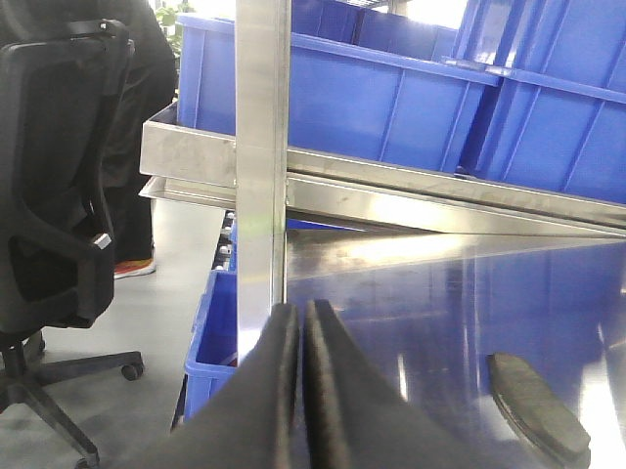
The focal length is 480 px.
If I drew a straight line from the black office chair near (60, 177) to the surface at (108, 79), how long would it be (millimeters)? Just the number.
251

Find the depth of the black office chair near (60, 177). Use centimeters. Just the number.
107.4

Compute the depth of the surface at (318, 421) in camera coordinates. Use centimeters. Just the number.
7.9

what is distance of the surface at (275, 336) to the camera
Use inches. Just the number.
3.9

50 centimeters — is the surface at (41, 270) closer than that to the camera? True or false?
false

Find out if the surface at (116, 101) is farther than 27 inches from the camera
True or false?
true

